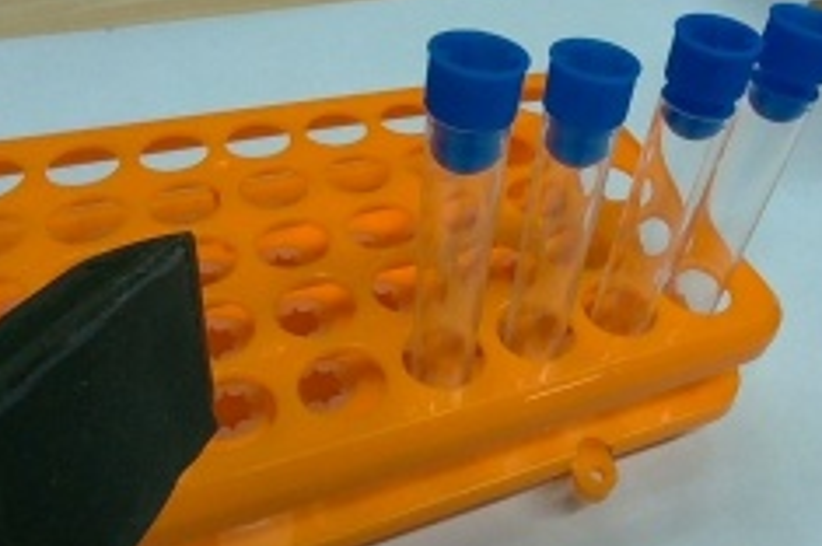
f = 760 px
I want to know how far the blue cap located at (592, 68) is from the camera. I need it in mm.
around 134 mm
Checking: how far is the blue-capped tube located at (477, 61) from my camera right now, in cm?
around 12 cm
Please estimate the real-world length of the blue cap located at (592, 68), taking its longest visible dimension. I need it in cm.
around 2 cm
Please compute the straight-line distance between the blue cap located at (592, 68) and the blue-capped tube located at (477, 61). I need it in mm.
around 22 mm
